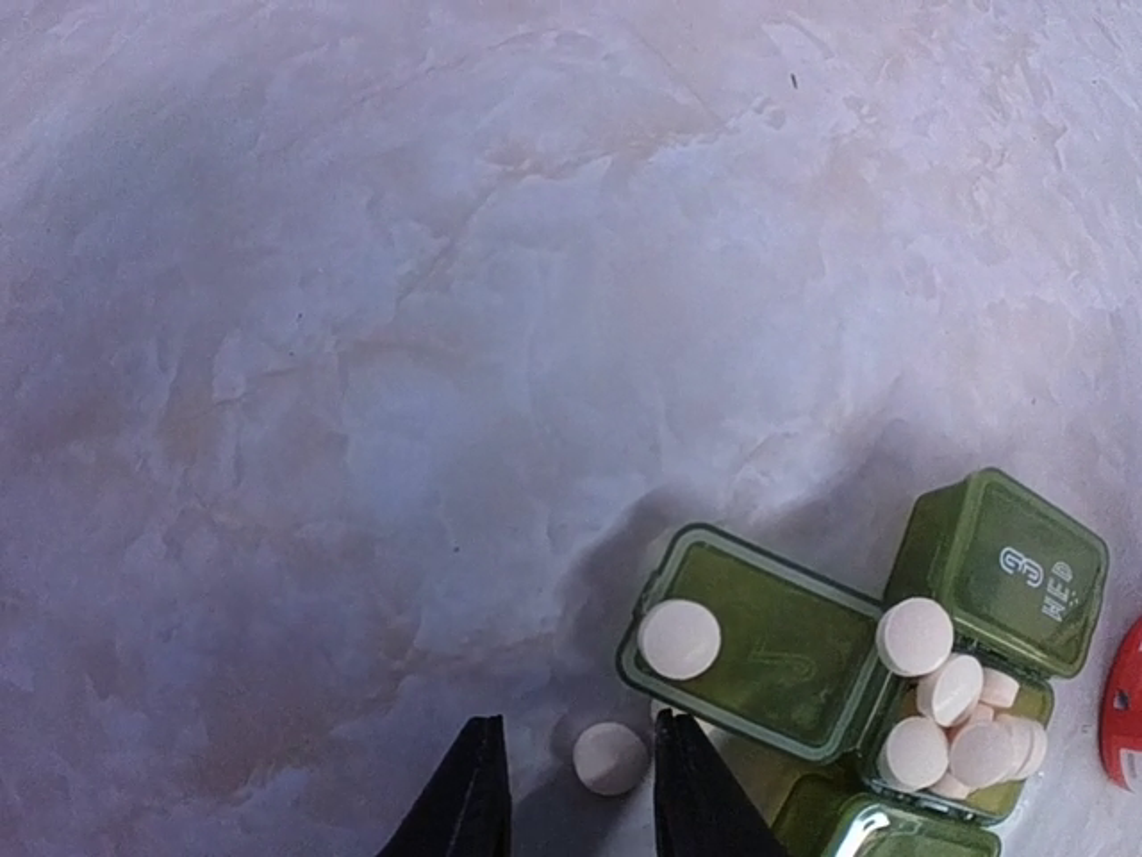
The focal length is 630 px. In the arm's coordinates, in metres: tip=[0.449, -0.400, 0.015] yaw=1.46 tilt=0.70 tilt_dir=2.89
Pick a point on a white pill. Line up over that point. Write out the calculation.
White pill: pixel (680, 634)
Spot straight below the gripper: (577, 734)
Gap right in the image ≈ 0.014 m
Gap up in the image ≈ 0.019 m
Image right, in the arm's axes = (cos(yaw), sin(yaw)) = (cos(1.46), sin(1.46)) = (0.111, 0.994)
Image up, in the arm's axes = (-sin(yaw), cos(yaw)) = (-0.994, 0.111)
Move = gap right · image right + gap up · image up = 0.014 · (0.111, 0.994) + 0.019 · (-0.994, 0.111) = (-0.017, 0.016) m
Target = tip + move = (0.449, -0.400) + (-0.017, 0.016) = (0.432, -0.384) m
Length of the move = √((-0.017)² + 0.016²) = 0.023 m
Lined up before the move (within 0.02 m)? 0.023 ≥ 0.02, so no
